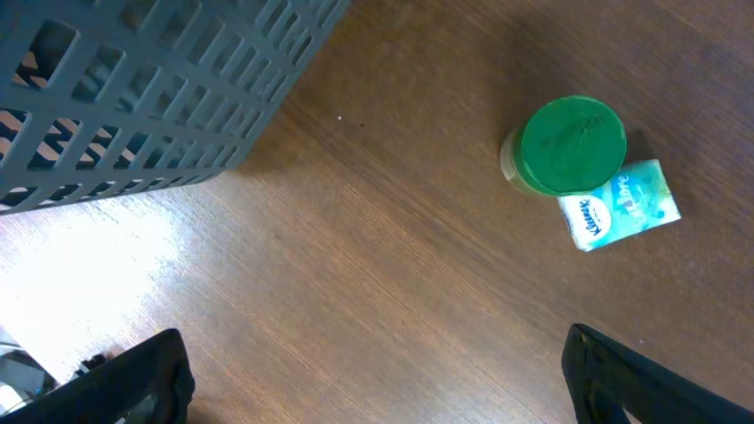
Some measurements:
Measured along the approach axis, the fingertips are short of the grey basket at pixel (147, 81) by 126 millimeters.
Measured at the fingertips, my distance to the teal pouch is 285 millimeters.
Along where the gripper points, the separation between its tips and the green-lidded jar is 174 millimeters.
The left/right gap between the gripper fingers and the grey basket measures 114 millimeters to the left.
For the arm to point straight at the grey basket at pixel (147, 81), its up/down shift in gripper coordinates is 48 millimeters up.
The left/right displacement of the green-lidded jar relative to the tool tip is 123 millimeters to the right.
